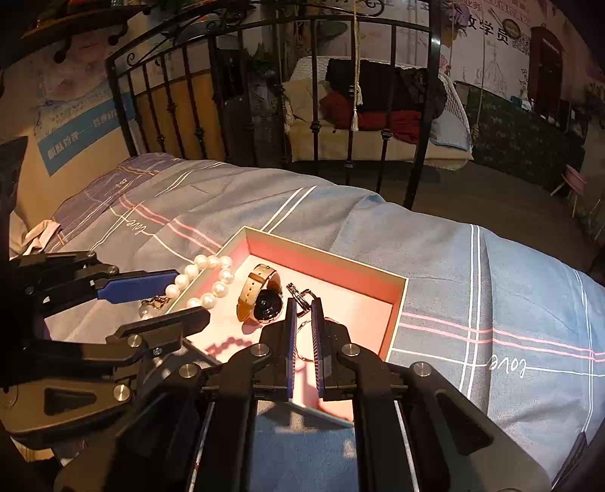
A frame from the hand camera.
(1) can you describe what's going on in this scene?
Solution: black gripper jaws are reaching into an open box with a pink inside, which sits on a bed with a blue-grey striped cover. the box holds a watch and other jewelry, and a string of white beads hangs over its edge by another gripper. behind the bed there's a black metal bed frame and a seat piled with dark and red fabric.
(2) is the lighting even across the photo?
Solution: no, the bed is bright and the background is dimmer
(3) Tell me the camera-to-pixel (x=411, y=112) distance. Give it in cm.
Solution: About 102.8 cm
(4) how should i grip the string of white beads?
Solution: gently, without tugging on the string
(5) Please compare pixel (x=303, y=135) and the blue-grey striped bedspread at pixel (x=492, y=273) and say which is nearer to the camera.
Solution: The blue-grey striped bedspread at pixel (x=492, y=273)
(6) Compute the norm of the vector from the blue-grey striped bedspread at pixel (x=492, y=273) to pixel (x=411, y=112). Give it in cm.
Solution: About 114.8 cm
